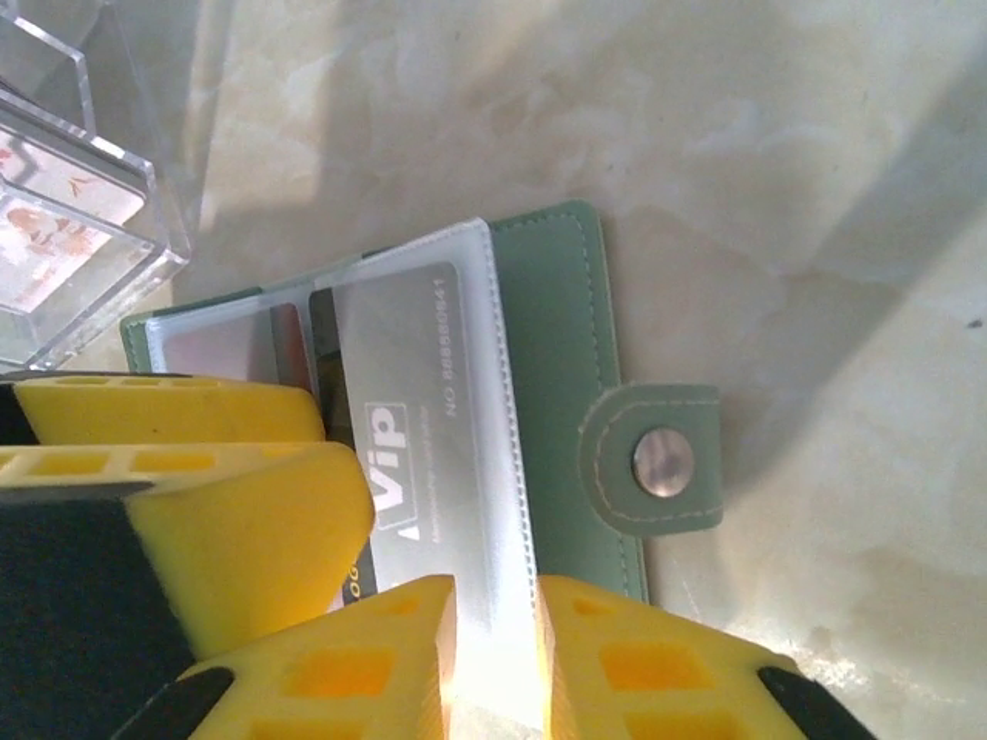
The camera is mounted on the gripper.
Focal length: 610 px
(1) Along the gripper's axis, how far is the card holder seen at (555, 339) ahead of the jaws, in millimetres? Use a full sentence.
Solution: Depth-wise, along the approach, the card holder seen at (555, 339) lies in front of the fingers by 51 millimetres.
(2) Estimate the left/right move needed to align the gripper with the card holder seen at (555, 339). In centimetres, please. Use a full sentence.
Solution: Lining my fingers up with the card holder seen at (555, 339) takes a sideways move of 1.3 centimetres to the right.
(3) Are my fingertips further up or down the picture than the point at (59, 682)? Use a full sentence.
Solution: In the picture, the fingertips appear further up.
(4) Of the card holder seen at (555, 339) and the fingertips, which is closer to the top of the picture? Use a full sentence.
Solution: The card holder seen at (555, 339) is nearer the top of the picture than the fingertips.
